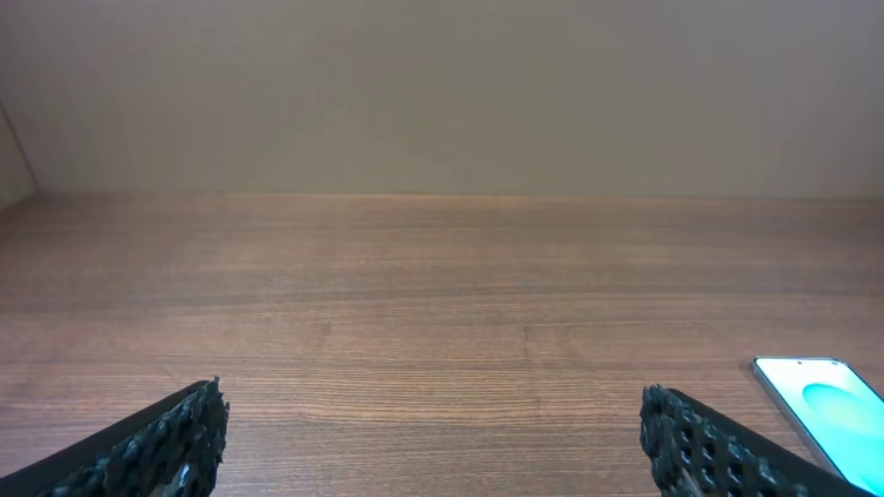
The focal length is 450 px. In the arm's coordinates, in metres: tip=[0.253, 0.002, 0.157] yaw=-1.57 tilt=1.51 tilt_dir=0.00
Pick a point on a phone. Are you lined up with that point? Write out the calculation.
Phone: pixel (830, 405)
Where the gripper would land if lowered vertically: below the image
Gap right in the image ≈ 0.272 m
Gap up in the image ≈ 0.150 m
Image right, in the arm's axes = (cos(yaw), sin(yaw)) = (cos(-1.57), sin(-1.57)) = (0.001, -1.000)
Image up, in the arm's axes = (-sin(yaw), cos(yaw)) = (1.000, 0.001)
Move = gap right × image right + gap up × image up = 0.272 × (0.001, -1.000) + 0.150 × (1.000, 0.001) = (0.150, -0.272) m
New position = tip + move = (0.253, 0.002) + (0.150, -0.272) = (0.403, -0.270) m
Distance to move = √(0.150² + (-0.272)²) = 0.311 m
Lined up (within 0.02 m)? 0.311 ≥ 0.02, so no
